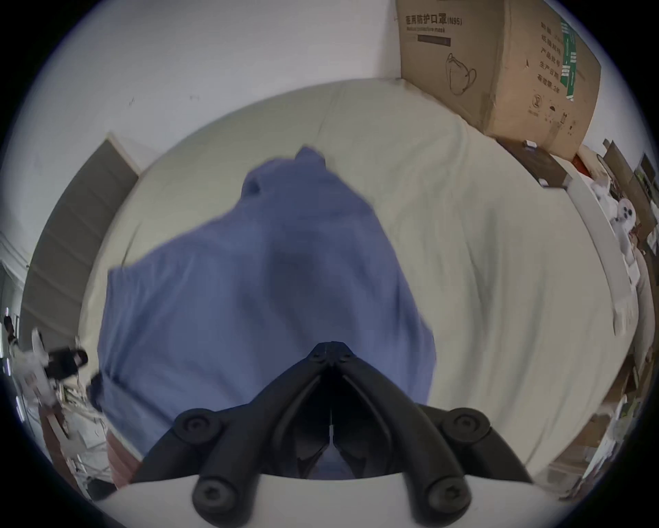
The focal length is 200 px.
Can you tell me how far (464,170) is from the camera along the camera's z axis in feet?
0.772

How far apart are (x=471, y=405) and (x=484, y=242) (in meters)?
0.176

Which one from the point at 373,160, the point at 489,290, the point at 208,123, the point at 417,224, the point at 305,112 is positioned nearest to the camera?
the point at 489,290

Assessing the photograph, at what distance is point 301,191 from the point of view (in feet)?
0.789

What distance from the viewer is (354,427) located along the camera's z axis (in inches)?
2.60

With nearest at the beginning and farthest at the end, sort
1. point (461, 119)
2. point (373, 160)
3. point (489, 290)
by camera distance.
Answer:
1. point (489, 290)
2. point (373, 160)
3. point (461, 119)

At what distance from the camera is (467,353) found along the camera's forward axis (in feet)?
0.456

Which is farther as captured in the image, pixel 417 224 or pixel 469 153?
pixel 469 153

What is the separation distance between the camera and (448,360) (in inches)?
5.56

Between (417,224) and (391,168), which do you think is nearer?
(417,224)

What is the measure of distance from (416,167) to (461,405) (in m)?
0.301

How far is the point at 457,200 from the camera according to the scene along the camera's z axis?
0.213m

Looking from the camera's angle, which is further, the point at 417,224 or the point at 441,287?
the point at 417,224

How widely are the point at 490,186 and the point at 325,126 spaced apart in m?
0.338

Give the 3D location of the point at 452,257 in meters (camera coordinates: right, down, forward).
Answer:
(0.132, -0.007, 0.182)

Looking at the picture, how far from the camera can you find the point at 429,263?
185 millimetres

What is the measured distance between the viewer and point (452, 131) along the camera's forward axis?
29.2cm

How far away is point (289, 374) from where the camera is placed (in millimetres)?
75

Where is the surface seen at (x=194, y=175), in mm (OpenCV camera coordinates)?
(-344, -226, 385)

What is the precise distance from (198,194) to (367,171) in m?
0.336

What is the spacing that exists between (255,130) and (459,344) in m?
0.610

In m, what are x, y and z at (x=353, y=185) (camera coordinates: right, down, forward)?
(0.032, -0.107, 0.250)

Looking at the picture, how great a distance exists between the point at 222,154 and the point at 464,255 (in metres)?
0.539
